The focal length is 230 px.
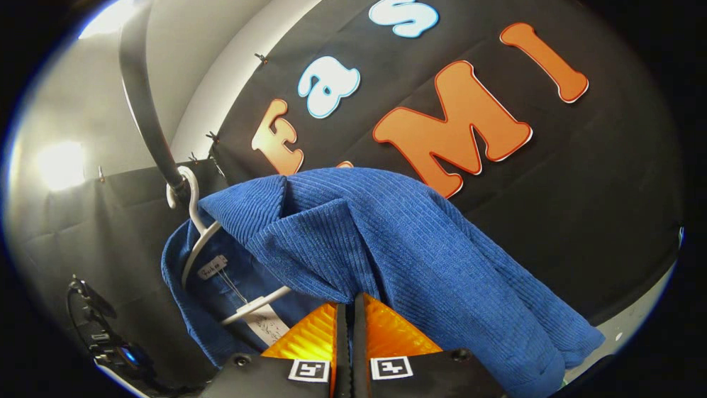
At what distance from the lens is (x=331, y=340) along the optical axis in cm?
8.9

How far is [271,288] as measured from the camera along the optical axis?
21.7 centimetres

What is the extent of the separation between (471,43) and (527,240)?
2.200 feet

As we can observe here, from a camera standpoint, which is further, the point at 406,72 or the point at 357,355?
the point at 406,72

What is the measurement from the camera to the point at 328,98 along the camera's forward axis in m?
0.730

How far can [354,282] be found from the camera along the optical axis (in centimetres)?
14.2

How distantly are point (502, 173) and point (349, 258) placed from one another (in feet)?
1.854

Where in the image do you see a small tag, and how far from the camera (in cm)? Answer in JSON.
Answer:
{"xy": [213, 267], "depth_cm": 21.3}

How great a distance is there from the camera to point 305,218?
0.138 metres

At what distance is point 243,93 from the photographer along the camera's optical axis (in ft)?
3.041

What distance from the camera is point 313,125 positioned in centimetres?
77.7

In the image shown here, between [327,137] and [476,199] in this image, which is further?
[327,137]

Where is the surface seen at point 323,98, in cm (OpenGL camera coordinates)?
(-10.7, 40.7, -74.0)

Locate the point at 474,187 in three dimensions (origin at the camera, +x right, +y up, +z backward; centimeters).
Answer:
(33.2, 3.5, -56.4)

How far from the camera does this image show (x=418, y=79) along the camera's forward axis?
1.847 ft

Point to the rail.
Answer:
[138, 86]

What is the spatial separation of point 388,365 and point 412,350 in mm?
22

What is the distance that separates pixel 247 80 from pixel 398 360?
1.297m

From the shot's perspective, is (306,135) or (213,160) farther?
(213,160)
